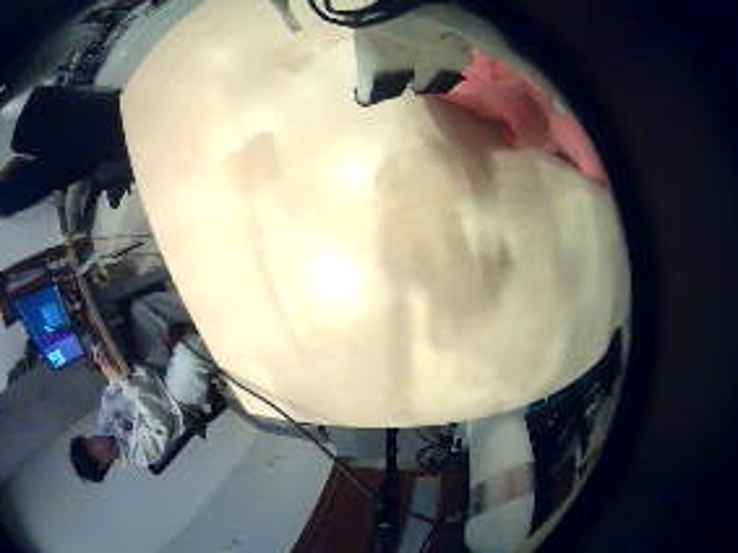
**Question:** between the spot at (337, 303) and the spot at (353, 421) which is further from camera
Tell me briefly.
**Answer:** The spot at (353, 421) is further away.

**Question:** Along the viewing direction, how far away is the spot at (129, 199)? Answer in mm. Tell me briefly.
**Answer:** 832 mm from the camera.

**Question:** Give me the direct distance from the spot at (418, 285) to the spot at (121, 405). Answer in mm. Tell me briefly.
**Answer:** Just about 1372 mm.

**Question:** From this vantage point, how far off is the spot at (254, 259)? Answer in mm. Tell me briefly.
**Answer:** The depth is 180 mm.

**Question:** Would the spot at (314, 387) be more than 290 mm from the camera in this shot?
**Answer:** Nope

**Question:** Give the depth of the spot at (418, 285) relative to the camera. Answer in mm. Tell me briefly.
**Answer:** It's 176 mm away.

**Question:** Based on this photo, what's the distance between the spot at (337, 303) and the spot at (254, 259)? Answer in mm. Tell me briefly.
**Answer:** Estimated: 100 mm.

